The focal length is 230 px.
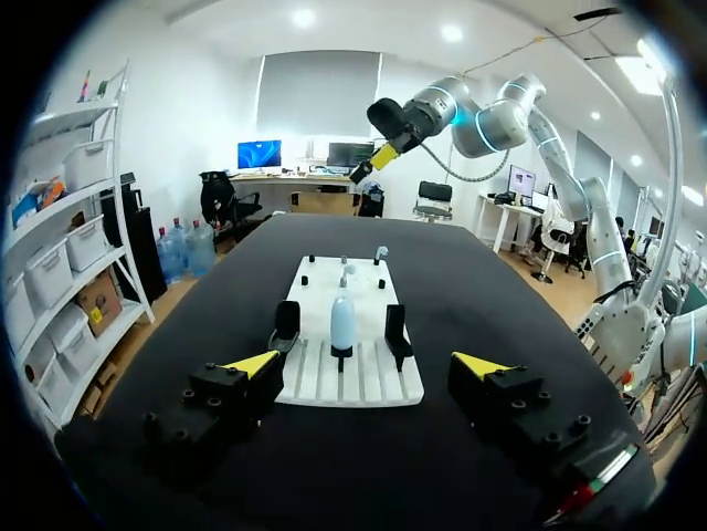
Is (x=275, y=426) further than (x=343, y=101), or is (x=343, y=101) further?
(x=343, y=101)

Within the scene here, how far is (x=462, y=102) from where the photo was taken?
0.376m

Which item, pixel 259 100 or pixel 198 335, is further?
pixel 259 100

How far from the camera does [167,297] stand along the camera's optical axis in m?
1.323

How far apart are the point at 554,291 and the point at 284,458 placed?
106.10 inches

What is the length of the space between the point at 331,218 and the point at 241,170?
2.558m

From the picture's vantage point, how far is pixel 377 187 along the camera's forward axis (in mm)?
2588

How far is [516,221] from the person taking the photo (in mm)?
2773

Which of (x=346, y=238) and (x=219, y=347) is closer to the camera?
(x=219, y=347)

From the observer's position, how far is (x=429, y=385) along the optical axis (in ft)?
0.684

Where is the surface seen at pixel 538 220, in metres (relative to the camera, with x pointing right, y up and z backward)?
(2.514, 0.714, -2.627)

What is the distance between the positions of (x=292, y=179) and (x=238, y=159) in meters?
1.065

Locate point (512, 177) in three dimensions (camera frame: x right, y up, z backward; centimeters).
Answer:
(176.6, 110.8, -222.6)

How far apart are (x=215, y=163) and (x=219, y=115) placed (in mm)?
623

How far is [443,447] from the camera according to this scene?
14.6 centimetres

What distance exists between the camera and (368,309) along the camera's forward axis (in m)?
0.312

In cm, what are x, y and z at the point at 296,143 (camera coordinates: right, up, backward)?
(-88.6, 165.0, -262.2)

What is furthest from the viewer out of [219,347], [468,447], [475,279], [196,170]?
[196,170]

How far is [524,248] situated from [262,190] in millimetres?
3667

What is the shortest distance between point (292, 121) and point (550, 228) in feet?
11.061

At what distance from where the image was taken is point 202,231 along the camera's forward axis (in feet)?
5.170

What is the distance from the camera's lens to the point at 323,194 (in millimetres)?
1478

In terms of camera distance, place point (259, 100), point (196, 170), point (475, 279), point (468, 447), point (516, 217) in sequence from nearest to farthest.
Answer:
point (468, 447) → point (475, 279) → point (196, 170) → point (259, 100) → point (516, 217)
